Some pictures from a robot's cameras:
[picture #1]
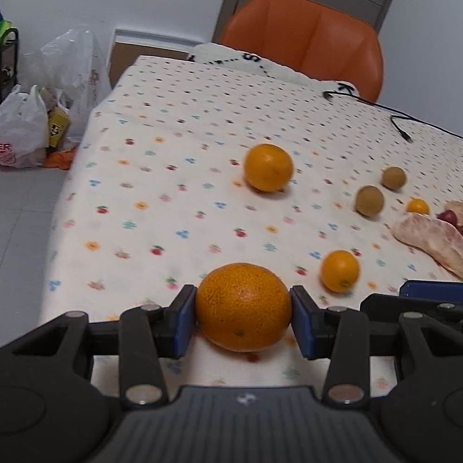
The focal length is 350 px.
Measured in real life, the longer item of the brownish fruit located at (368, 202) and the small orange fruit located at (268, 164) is the small orange fruit.
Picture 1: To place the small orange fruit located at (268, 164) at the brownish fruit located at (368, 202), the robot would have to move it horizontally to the right in the image.
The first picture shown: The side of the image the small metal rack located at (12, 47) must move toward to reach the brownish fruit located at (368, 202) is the right.
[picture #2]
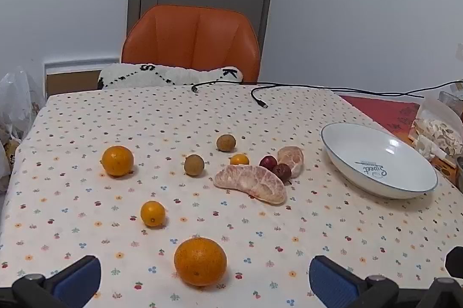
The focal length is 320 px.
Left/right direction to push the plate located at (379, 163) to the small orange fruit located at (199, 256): left.
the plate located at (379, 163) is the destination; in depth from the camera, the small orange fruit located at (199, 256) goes farther
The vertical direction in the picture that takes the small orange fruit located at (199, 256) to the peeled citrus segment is up.
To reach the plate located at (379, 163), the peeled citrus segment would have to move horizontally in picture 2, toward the right.
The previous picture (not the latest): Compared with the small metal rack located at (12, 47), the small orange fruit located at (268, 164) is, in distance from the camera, closer.
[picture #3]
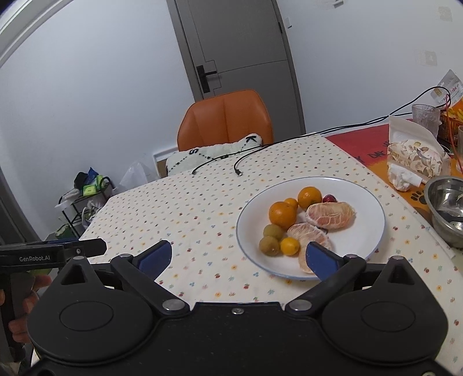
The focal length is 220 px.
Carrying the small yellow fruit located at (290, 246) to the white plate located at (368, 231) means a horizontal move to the right in the frame.
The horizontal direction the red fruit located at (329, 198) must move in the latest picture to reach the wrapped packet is right.
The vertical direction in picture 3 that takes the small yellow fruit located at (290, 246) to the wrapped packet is up.
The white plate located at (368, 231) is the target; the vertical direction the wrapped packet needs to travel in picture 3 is down.
